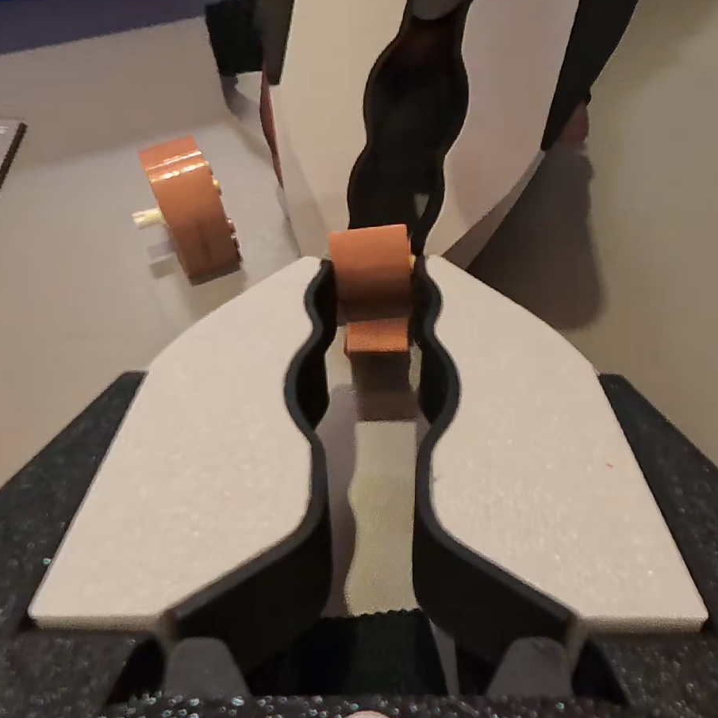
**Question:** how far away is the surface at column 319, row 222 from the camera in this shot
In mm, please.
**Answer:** That's 163 mm.

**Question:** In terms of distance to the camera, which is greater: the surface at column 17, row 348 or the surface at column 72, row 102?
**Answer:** My answer is the surface at column 72, row 102.

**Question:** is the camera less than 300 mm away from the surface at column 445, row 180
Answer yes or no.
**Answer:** yes

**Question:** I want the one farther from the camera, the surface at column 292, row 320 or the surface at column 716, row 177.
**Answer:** I'd go with the surface at column 716, row 177.

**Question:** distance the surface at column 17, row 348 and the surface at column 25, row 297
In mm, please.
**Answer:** Roughly 17 mm in a straight line.

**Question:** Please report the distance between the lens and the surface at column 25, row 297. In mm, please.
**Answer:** Close to 190 mm.

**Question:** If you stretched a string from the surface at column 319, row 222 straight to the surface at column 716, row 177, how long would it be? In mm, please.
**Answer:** Roughly 148 mm.

